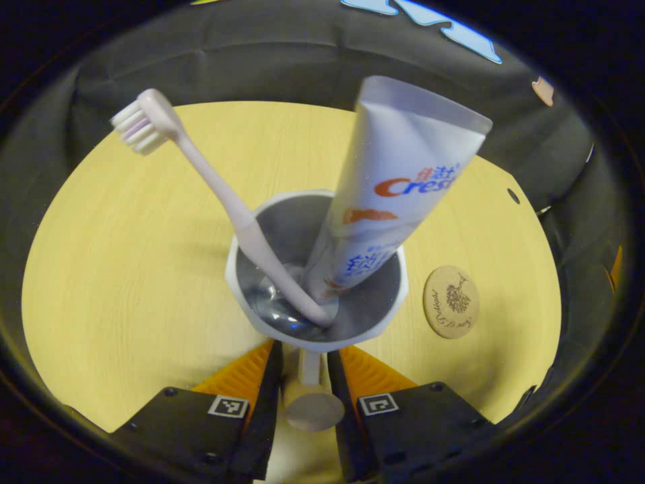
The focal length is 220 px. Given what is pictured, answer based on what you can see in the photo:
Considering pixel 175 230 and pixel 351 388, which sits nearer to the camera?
pixel 351 388

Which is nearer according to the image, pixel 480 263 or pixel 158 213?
pixel 158 213

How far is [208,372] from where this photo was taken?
0.409 ft

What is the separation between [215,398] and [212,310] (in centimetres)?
10.7

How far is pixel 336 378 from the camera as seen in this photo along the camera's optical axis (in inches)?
3.40

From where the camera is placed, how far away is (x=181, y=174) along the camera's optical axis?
0.687 ft

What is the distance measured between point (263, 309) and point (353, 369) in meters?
0.09

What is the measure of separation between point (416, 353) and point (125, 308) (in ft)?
0.94

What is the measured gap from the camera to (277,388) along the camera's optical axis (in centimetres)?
8.6

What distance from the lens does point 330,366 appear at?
0.10 m

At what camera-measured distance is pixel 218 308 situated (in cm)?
15.4

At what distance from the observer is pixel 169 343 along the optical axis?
0.13 metres

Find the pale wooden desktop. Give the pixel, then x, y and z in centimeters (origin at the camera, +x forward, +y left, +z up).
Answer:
(135,255), at (15.3, 18.4, -1.4)

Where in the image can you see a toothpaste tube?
(397,181)

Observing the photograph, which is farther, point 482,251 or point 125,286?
point 482,251

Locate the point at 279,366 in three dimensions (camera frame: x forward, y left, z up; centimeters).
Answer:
(10.9, 2.4, -8.6)

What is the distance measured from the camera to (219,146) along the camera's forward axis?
0.24 meters

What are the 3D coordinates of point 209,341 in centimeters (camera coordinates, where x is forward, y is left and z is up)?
(13.9, 8.9, -9.2)

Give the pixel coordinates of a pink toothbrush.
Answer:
[250,235]

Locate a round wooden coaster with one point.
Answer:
(451,301)

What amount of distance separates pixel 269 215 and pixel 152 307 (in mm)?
153

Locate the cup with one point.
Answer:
[315, 323]
